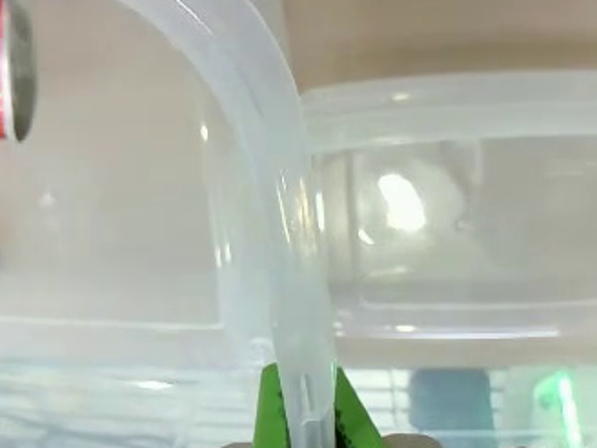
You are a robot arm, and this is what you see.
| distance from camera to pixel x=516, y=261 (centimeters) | 35.7 |
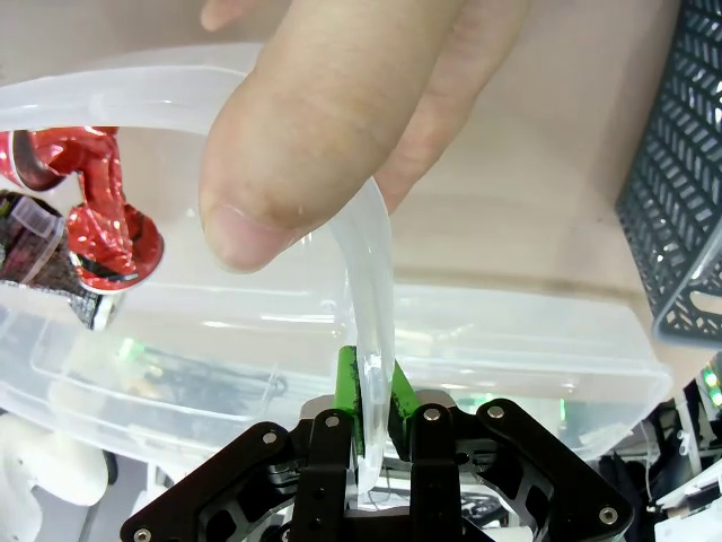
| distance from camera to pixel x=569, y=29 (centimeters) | 20.9 |
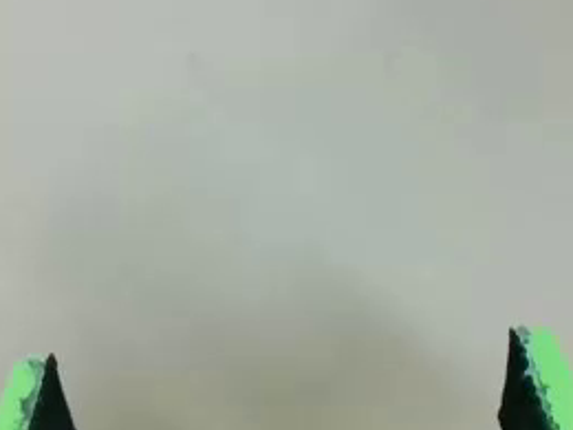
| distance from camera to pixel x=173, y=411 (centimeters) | 24.3 |
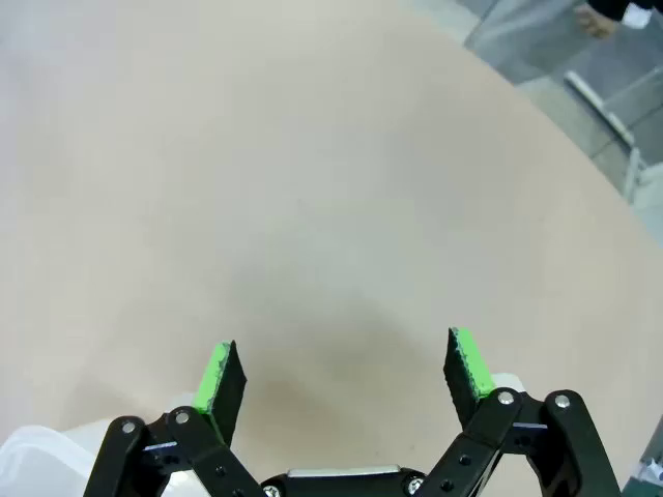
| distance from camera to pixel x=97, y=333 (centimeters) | 22.4 |
